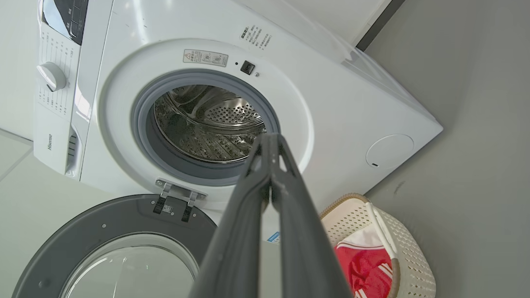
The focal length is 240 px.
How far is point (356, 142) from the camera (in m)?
0.545
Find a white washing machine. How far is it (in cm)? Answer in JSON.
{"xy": [187, 67], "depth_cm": 45.6}
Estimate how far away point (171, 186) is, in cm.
65.3
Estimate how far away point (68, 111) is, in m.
0.503
